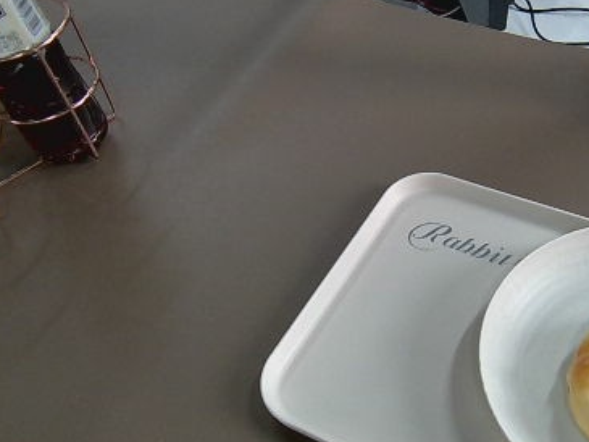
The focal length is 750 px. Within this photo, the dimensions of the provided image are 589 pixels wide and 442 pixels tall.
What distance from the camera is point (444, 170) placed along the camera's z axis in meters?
0.564

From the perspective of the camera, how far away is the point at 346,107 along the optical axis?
63.3 centimetres

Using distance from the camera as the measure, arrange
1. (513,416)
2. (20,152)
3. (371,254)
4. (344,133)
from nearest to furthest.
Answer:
(513,416)
(371,254)
(344,133)
(20,152)

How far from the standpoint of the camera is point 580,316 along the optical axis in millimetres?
452

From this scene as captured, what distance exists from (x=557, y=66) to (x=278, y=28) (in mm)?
265

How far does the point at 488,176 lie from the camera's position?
1.811 feet

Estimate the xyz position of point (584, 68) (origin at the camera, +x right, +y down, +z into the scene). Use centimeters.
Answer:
(24.3, -12.8, 61.0)

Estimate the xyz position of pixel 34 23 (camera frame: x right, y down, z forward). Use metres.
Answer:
(-0.184, -0.141, 0.561)

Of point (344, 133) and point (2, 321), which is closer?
point (2, 321)

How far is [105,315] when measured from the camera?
0.533 metres

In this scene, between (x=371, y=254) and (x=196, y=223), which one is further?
(x=196, y=223)

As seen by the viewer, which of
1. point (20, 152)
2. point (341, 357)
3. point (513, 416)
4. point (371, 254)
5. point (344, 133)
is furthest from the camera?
point (20, 152)

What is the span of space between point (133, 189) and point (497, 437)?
1.142 feet

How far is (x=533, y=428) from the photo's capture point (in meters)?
0.410

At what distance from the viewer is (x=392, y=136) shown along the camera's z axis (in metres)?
0.599

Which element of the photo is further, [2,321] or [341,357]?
[2,321]

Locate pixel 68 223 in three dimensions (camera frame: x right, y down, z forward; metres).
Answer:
(-0.173, 0.002, 0.600)

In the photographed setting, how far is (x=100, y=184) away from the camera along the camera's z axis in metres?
0.623

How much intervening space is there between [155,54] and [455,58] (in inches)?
11.20

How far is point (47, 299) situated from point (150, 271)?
75 mm

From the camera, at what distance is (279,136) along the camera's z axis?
2.044 ft

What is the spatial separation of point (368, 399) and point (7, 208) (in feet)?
1.133

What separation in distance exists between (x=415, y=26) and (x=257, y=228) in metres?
0.264
